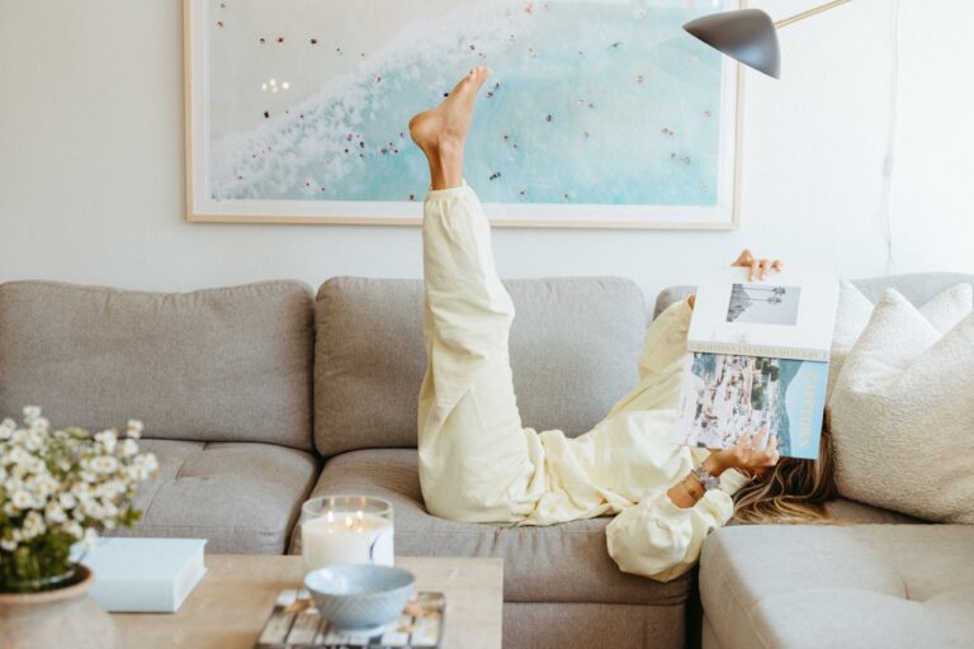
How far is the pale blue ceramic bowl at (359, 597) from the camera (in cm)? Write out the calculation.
Opposite edges: (304, 585), (415, 581)
Actual size ≈ 13.4 cm
Size in pixels = sqrt((415 - 304)^2 + (585 - 581)^2) = 111 px
Focal length ≈ 1030 px
Distance from the camera = focal length * actual size / size in pixels = 1030 * 13.4 / 111 = 124.3 cm
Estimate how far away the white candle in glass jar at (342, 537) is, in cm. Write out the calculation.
Opposite edges: (301, 542), (394, 538)
Actual size ≈ 12.3 cm
Size in pixels = sqrt((394 - 301)^2 + (542 - 538)^2) = 93 px
Distance from the camera = focal length * actual size / size in pixels = 1030 * 12.3 / 93 = 136.2 cm
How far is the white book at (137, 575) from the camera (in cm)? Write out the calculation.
Opposite edges: (82, 561), (204, 561)
Actual size ≈ 16.3 cm
Size in pixels = 204 - 82 = 122 px
Distance from the camera = focal length * actual size / size in pixels = 1030 * 16.3 / 122 = 137.6 cm
